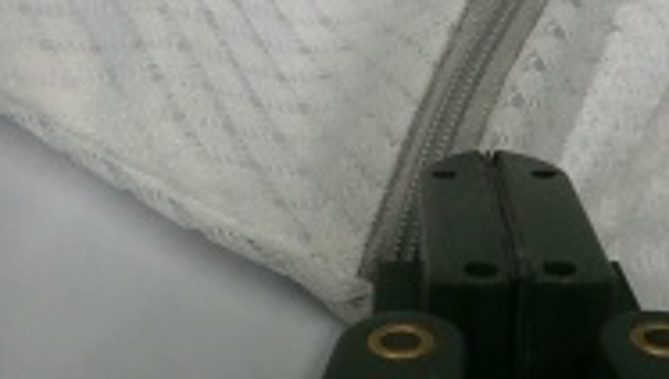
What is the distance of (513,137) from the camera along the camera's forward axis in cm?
11.2

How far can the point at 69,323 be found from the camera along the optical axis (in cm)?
11.6

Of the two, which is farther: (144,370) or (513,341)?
(144,370)

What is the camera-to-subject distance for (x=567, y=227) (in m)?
0.085

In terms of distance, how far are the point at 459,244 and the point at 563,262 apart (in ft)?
0.038

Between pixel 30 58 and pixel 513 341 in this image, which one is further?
pixel 30 58

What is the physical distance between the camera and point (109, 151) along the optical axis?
12.7 centimetres

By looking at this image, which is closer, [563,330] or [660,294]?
[563,330]

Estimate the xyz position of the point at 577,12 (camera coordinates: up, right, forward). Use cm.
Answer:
(2.8, 3.9, 12.3)

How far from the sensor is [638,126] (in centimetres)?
11.3

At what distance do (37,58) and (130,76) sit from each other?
0.071ft

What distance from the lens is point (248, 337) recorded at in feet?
0.365

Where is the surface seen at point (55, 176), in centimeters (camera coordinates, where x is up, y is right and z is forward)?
(0.2, -4.3, 12.9)

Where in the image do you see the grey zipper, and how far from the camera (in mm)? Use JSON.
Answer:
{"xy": [524, 5], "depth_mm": 124}

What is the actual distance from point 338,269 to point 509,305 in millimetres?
32

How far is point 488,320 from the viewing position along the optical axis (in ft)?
0.251

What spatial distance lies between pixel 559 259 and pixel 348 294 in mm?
33

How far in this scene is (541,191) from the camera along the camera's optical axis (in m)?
0.093
